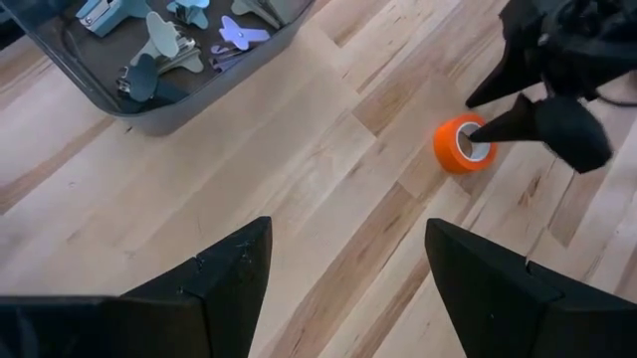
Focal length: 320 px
Input: What's the distance from the claw tips to the orange tape roll at column 465, row 157 in cm? Round it.
Output: 27
